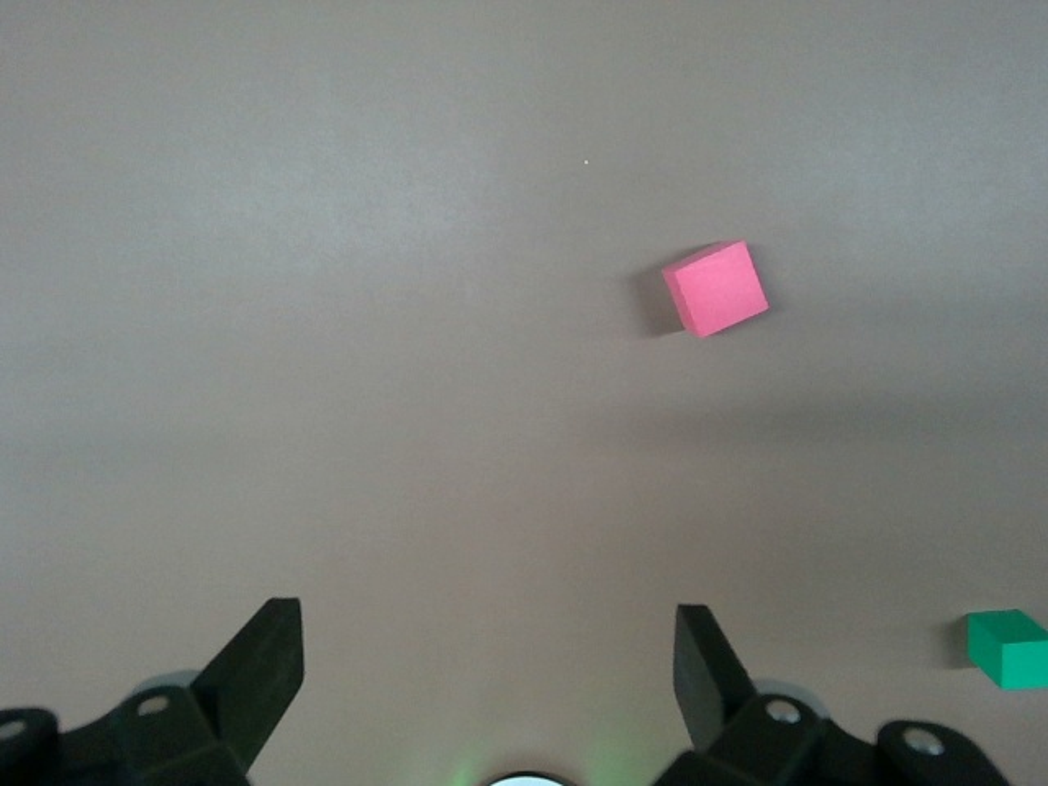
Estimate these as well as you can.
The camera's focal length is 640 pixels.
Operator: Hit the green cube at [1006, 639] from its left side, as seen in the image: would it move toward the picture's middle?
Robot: no
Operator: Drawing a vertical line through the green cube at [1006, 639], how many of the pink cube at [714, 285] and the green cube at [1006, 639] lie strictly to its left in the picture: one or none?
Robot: one
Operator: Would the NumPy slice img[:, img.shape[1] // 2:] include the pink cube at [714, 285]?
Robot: yes
